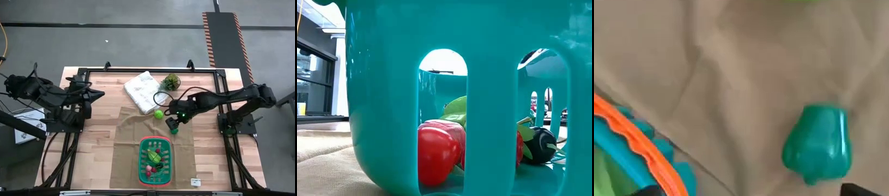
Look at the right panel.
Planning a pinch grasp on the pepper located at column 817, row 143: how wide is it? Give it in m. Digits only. 0.04
